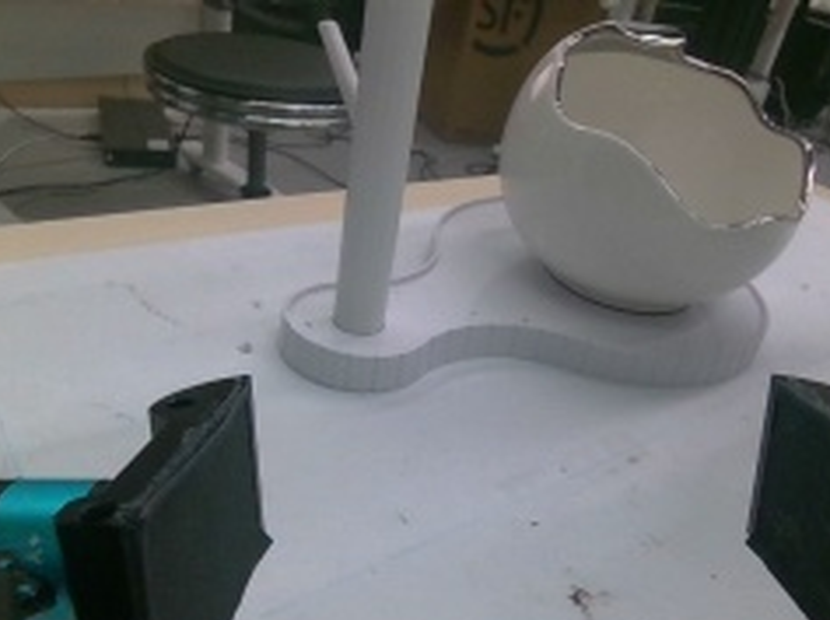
Input: Tell me how far into the scene the white egg-shaped bowl sits, measured from the camera. In cm, please.
Output: about 28.4cm
Input: Do you know how wide the white egg-shaped bowl is? In cm, please.
Output: about 12.4cm
